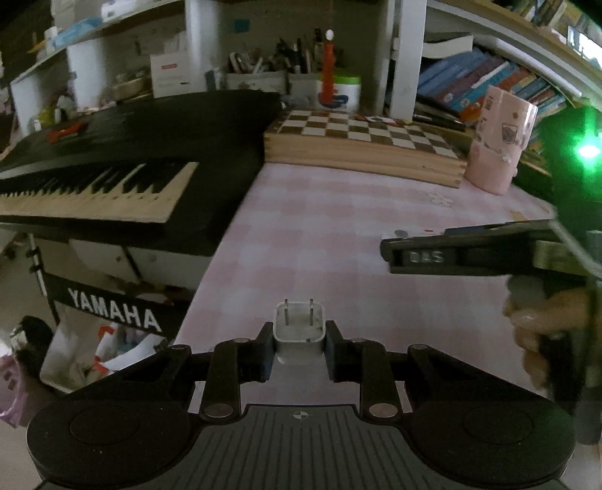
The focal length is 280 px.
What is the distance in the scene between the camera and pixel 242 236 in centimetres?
26.8

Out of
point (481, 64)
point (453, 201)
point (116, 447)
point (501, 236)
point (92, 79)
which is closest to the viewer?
point (116, 447)

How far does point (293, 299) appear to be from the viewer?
0.218 m

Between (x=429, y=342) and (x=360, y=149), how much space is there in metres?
0.257

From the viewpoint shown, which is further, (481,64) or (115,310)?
(115,310)

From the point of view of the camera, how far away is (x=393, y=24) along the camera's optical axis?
0.344 meters

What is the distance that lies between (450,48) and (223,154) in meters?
0.441

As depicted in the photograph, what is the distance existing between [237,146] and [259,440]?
1.150ft

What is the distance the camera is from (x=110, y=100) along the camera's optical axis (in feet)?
1.812

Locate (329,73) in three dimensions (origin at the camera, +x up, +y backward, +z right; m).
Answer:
(0.322, -0.411, 0.046)

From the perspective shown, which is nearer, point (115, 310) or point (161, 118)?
point (161, 118)

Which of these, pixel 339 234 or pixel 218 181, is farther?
pixel 218 181

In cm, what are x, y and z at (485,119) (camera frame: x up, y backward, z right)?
(20.6, -31.2, 26.8)

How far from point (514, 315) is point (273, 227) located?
8.88 inches

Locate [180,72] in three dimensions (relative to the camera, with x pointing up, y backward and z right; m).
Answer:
(0.415, -0.481, -0.271)

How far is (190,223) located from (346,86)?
1.323ft

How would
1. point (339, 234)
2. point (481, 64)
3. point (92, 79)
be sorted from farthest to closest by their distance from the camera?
point (92, 79) > point (481, 64) > point (339, 234)

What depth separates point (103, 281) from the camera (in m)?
0.985

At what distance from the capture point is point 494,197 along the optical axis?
0.351 metres

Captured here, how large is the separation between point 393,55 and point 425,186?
0.245 metres

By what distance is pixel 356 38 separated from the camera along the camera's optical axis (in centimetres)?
51.7

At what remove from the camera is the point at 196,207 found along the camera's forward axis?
0.921 ft

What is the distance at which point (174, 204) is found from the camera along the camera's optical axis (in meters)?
0.284
